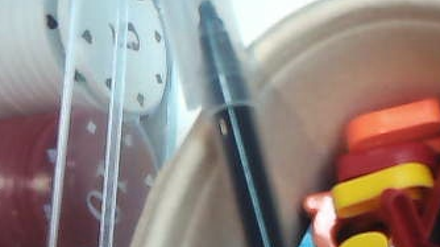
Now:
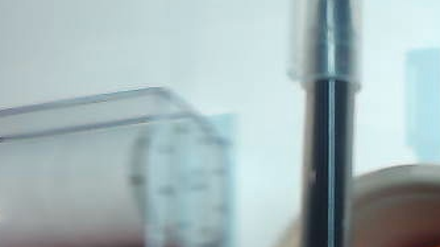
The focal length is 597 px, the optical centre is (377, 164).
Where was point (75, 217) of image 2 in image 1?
out of view
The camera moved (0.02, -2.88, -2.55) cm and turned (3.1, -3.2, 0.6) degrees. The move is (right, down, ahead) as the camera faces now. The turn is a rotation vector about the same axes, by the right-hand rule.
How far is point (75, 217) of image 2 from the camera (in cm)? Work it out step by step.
Match in image 1: out of view, so can't triangulate
Estimated depth ≈ 17.2 cm
